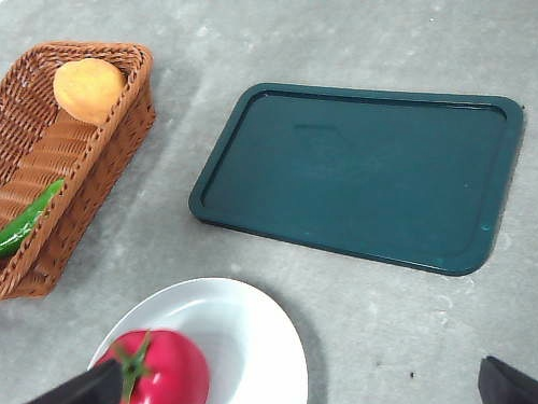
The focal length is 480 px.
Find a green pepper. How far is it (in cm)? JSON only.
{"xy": [1, 245], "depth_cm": 44.9}
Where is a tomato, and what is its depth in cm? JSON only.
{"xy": [166, 374], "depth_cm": 31.1}
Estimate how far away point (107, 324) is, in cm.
42.1
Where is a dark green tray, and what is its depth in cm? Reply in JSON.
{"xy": [388, 177], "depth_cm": 39.9}
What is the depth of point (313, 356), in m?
0.354
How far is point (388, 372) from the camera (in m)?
0.333
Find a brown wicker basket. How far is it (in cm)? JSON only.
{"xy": [23, 144], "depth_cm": 54.6}
